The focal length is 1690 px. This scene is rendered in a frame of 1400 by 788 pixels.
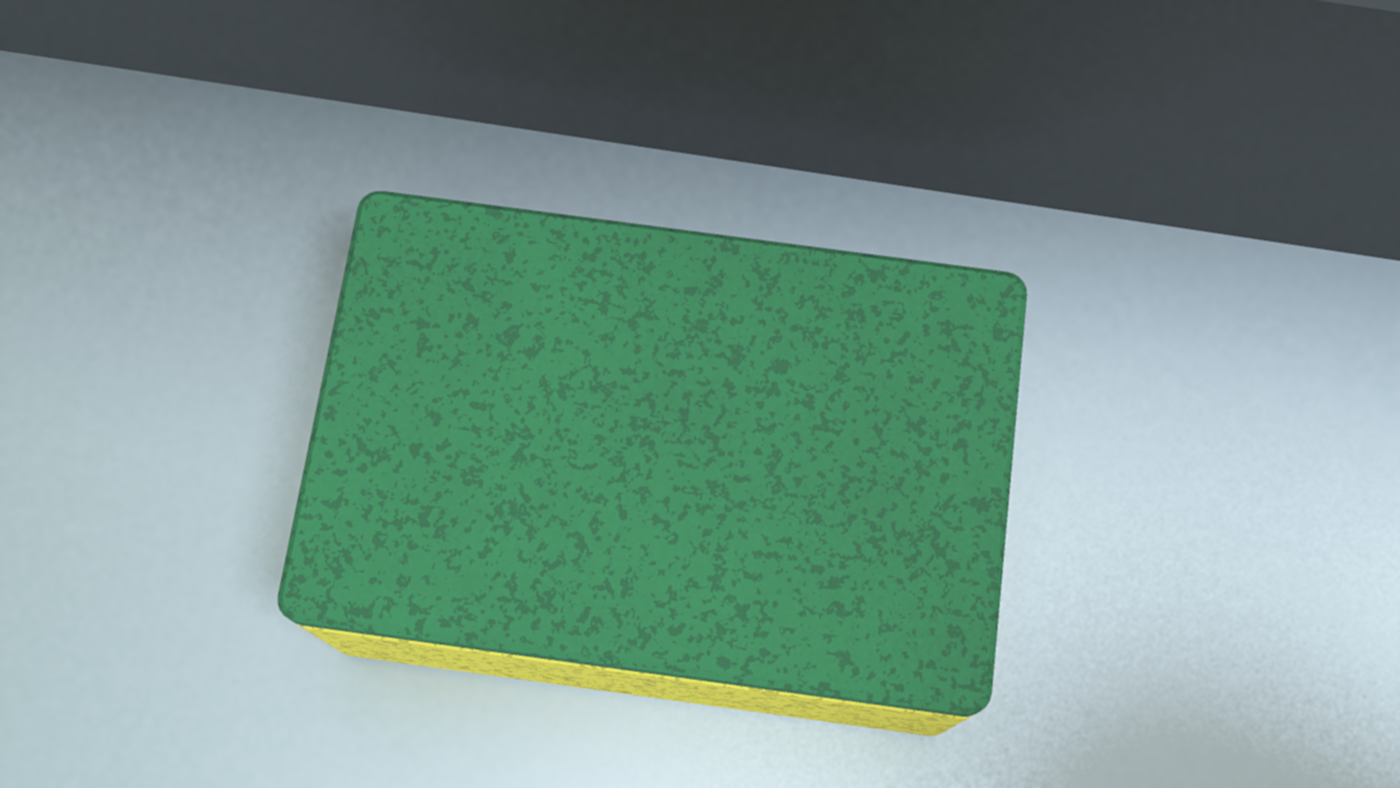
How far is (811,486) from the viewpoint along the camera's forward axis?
228mm

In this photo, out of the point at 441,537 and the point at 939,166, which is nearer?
the point at 441,537

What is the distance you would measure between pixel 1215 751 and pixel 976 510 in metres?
0.064

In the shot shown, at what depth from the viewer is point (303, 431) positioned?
27.1cm

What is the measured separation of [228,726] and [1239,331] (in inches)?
6.77

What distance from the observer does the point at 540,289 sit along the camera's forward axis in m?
0.236

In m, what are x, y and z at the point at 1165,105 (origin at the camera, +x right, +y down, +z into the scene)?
(0.066, -0.041, 0.241)

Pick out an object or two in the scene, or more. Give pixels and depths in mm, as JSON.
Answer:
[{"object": "sponge", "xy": [662, 464], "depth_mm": 229}]

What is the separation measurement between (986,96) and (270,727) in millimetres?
143

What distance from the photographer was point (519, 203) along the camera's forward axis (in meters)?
0.282

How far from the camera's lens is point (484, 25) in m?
0.251

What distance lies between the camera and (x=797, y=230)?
281 mm

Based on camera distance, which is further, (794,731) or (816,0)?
(794,731)

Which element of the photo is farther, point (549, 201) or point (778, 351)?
point (549, 201)

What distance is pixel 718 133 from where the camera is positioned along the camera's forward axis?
275 millimetres

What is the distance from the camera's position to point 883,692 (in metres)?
0.221

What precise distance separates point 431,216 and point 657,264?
33 mm

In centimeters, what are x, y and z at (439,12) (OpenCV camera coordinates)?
(-3.8, -5.6, 25.0)
